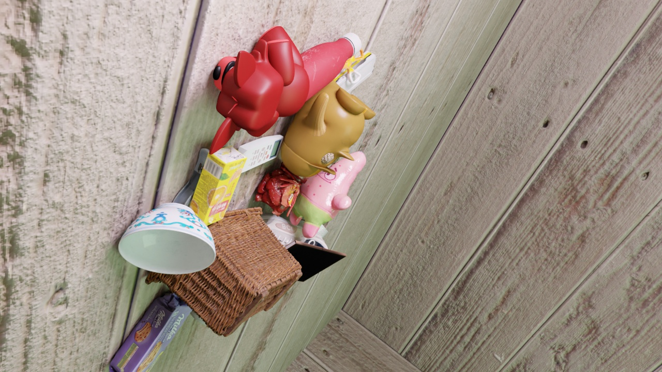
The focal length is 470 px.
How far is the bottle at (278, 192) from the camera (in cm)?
104.6
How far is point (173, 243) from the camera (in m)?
0.719
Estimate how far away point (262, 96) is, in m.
0.635
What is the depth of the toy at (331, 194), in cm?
109.8
